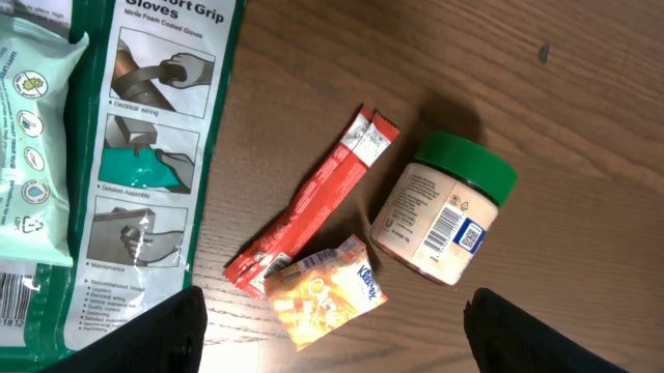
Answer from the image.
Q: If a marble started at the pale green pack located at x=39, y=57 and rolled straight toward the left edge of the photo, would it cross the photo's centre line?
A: no
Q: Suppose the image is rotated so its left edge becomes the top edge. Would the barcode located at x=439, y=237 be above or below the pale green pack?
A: below
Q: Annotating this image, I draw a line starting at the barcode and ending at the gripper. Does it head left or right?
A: left
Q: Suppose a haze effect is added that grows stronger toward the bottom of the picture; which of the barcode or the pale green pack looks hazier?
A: the barcode
